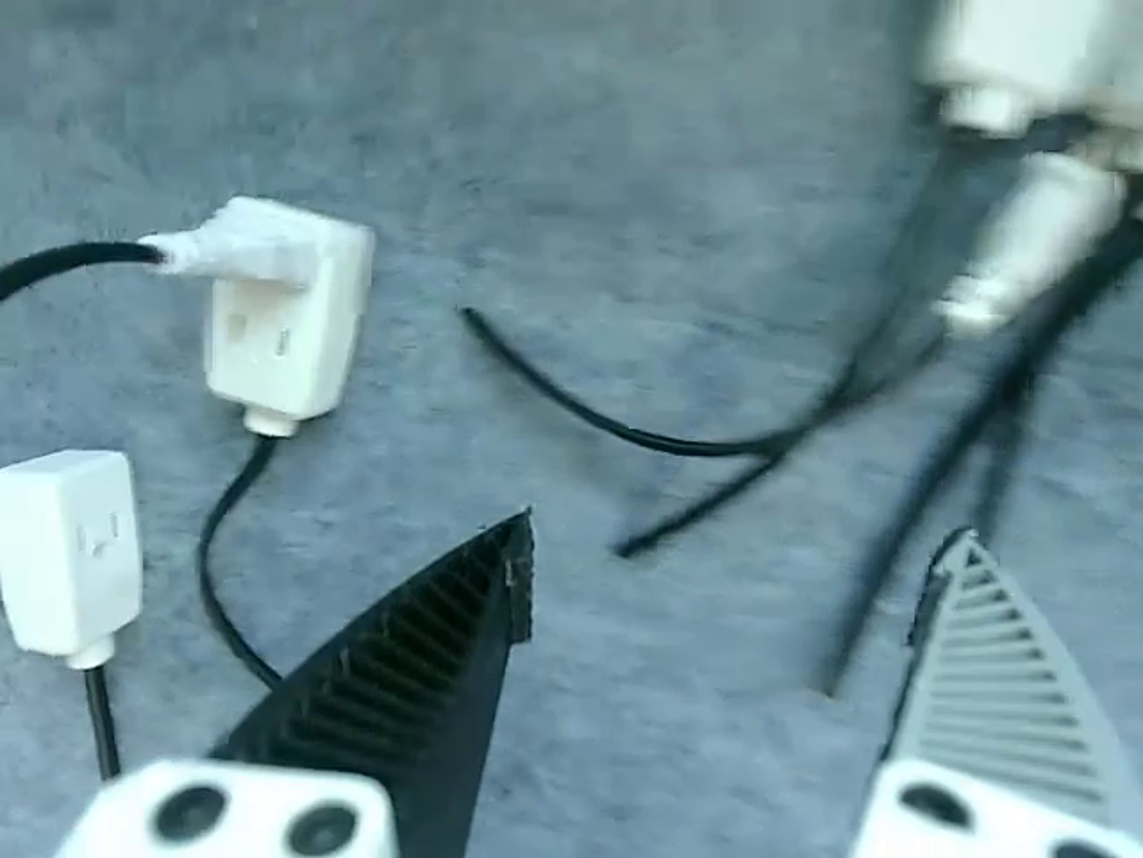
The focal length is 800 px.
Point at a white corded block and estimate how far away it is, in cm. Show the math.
Pixel: (68, 535)
Edges: (71, 451), (71, 665)
Apparent span = 665 - 451 = 214 px
Actual span ≈ 6.0 cm
Distance = focal length · actual span / apparent span = 800 · 6.0 / 214 = 22.4 cm
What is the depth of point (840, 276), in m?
0.204
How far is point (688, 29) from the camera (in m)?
0.206
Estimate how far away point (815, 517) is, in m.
0.208
